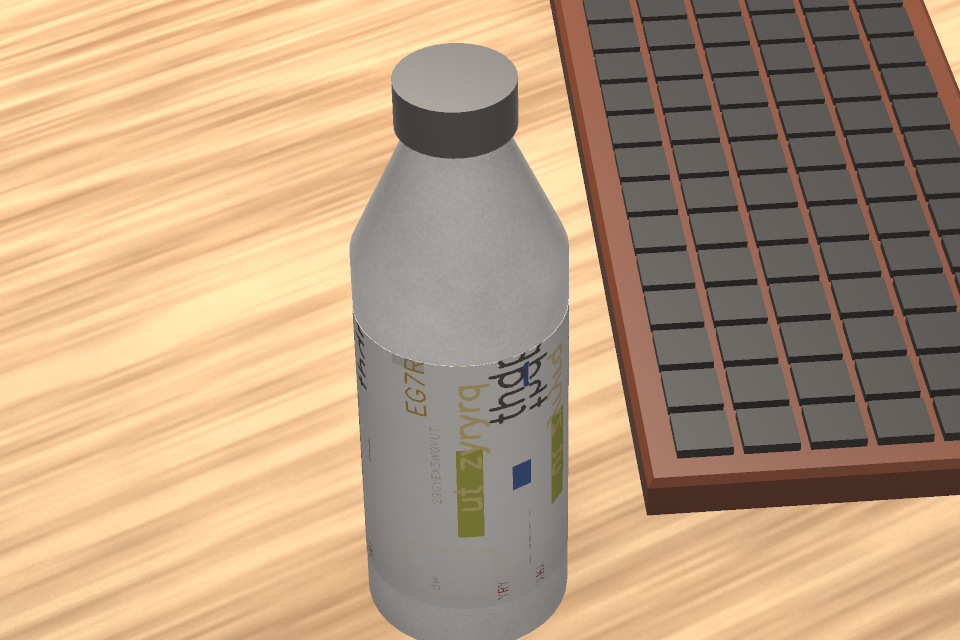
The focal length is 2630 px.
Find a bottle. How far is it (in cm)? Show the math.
Position in the image: (462, 360)
Opposite edges: (354, 341), (568, 341)
Span in the image = 568 - 354 = 214 px
Physical span ≈ 5.3 cm
Distance from the camera = focal length · physical span / span in the image = 2630 · 5.3 / 214 = 65.1 cm
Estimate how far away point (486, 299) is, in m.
0.629
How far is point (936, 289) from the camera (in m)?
0.791
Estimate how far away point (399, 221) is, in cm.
62.9
